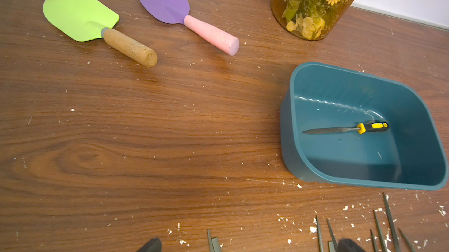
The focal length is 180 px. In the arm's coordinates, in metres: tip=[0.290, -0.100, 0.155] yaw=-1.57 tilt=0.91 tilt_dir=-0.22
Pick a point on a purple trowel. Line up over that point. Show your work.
Purple trowel: pixel (162, 0)
Spot straight below the gripper: (217, 233)
Offset right in the picture ≈ -0.117 m
Offset up in the picture ≈ 0.340 m
Picture right, in the arm's axes = (cos(yaw), sin(yaw)) = (cos(-1.57), sin(-1.57)) = (0.001, -1.000)
Picture up, in the arm's axes = (-sin(yaw), cos(yaw)) = (1.000, 0.001)
Move = offset right * picture right + offset up * picture up = -0.117 * (0.001, -1.000) + 0.340 * (1.000, 0.001) = (0.340, 0.117) m
Goal = tip + move = (0.290, -0.100) + (0.340, 0.117) = (0.630, 0.017) m
Distance to move = sqrt(0.340^2 + 0.117^2) = 0.360 m
Lined up before moving (within 0.02 m)? 0.360 >= 0.02, so no
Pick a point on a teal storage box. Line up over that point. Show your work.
Teal storage box: pixel (333, 96)
Spot straight below the gripper: (217, 233)
Offset right in the picture ≈ 0.185 m
Offset up in the picture ≈ 0.199 m
Picture right, in the arm's axes = (cos(yaw), sin(yaw)) = (cos(-1.57), sin(-1.57)) = (0.001, -1.000)
Picture up, in the arm's axes = (-sin(yaw), cos(yaw)) = (1.000, 0.001)
Move = offset right * picture right + offset up * picture up = 0.185 * (0.001, -1.000) + 0.199 * (1.000, 0.001) = (0.199, -0.185) m
Goal = tip + move = (0.290, -0.100) + (0.199, -0.185) = (0.489, -0.285) m
Distance to move = sqrt(0.199^2 + (-0.185)^2) = 0.272 m
Lined up before moving (within 0.02 m)? 0.272 >= 0.02, so no
